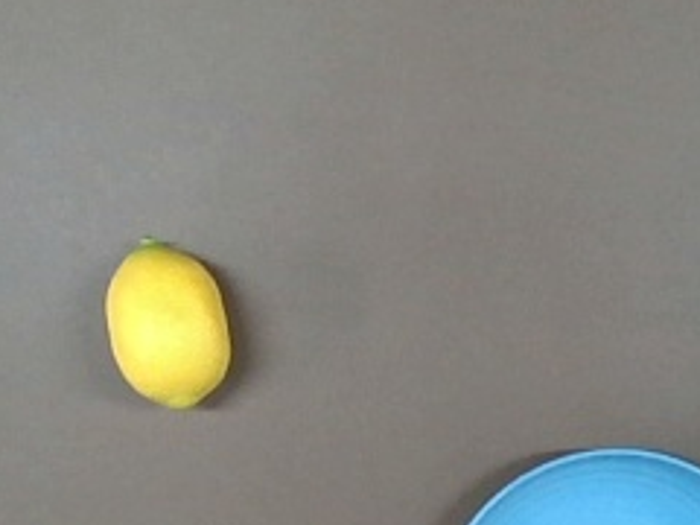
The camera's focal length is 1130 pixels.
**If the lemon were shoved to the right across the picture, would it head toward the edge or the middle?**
The middle.

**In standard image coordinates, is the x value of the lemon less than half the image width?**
Yes.

